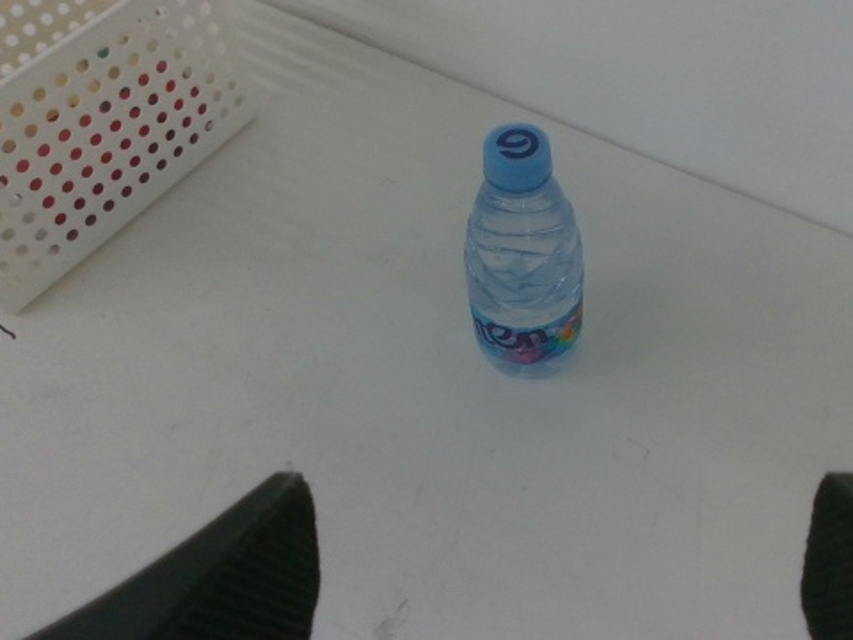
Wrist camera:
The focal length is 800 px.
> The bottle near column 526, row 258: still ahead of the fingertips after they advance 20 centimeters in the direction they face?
yes
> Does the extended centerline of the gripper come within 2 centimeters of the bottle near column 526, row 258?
no
